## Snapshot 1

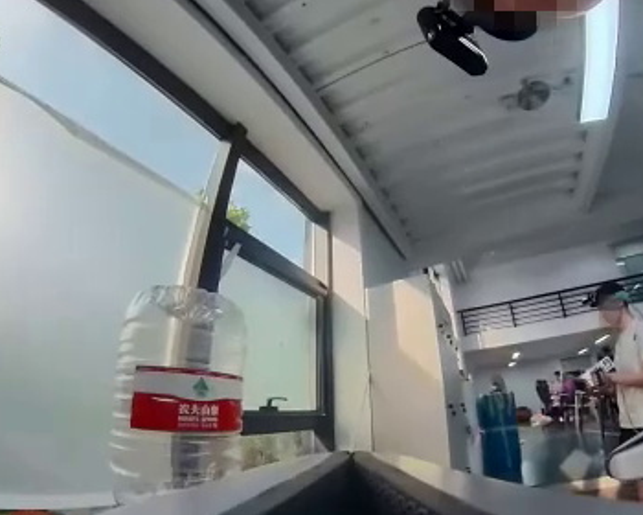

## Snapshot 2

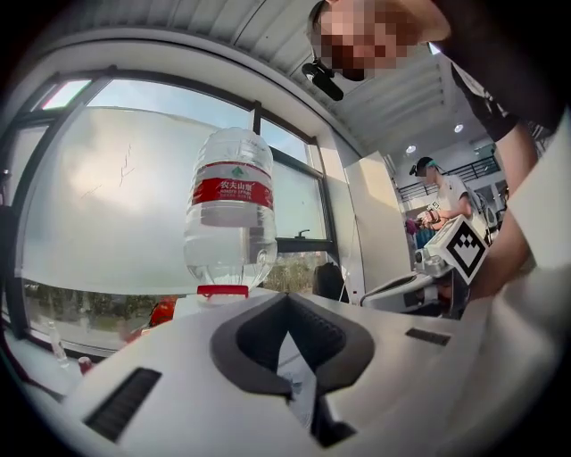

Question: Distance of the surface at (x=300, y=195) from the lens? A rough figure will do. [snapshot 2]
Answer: 1.2m

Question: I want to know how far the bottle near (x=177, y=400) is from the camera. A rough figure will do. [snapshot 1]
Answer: 0.4m

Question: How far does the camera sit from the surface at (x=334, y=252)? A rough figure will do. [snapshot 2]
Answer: 1.3m

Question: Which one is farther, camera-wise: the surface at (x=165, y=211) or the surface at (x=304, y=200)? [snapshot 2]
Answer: the surface at (x=304, y=200)

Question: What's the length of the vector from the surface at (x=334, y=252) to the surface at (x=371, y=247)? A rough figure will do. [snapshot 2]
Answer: 0.4m

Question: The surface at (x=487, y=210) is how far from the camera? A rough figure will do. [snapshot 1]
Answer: 2.5m

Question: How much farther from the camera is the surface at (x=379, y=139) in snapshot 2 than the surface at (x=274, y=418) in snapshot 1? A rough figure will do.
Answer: 0.8m

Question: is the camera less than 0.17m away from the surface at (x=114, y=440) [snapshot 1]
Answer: no

